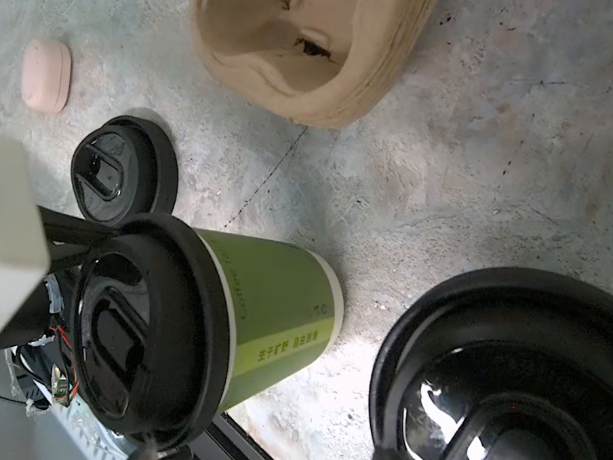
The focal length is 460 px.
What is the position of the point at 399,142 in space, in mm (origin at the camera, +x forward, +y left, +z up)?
(245, -47, 43)

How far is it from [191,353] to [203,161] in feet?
0.569

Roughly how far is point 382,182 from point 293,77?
0.077 metres

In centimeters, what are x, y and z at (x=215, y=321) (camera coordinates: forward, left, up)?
(16.5, 3.3, -3.1)

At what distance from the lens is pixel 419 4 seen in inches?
7.09

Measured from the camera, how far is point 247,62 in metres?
0.204

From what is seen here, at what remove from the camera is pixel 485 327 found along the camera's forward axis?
0.128m

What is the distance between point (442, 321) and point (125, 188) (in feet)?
0.797

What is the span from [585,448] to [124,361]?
0.461 ft

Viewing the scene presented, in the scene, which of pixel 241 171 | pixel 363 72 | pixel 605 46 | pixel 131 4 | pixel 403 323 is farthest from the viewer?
pixel 131 4

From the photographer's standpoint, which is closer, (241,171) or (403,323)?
(403,323)

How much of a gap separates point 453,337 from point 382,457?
0.168 feet

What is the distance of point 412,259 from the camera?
0.244m

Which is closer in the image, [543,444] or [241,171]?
[543,444]

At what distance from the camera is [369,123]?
0.829 feet

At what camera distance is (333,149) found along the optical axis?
263 millimetres

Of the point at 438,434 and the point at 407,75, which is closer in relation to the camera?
the point at 438,434

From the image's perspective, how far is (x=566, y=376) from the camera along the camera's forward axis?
0.390 feet

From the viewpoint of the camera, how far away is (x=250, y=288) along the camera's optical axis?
189mm

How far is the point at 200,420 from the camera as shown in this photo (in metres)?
0.167

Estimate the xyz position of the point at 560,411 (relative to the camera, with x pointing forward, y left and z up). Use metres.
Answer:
(0.120, -0.061, -0.041)

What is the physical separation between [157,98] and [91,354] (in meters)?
0.210

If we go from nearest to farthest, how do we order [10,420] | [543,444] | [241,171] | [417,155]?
[543,444], [417,155], [241,171], [10,420]
